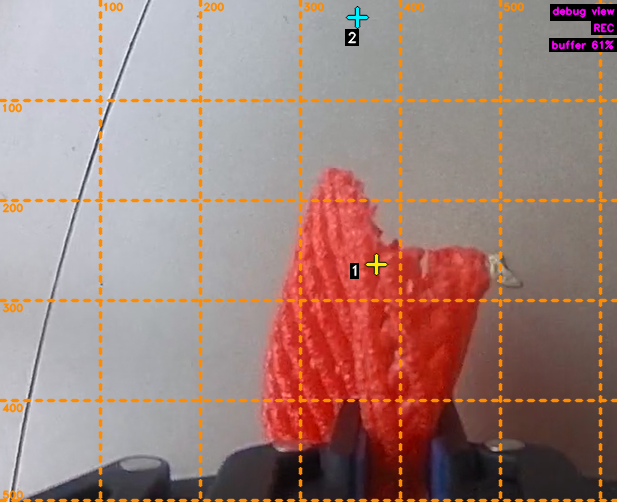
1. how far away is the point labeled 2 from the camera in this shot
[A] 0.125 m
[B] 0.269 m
B
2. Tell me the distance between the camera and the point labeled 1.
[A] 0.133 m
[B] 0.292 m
A
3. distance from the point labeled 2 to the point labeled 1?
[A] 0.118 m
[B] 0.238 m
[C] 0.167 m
C
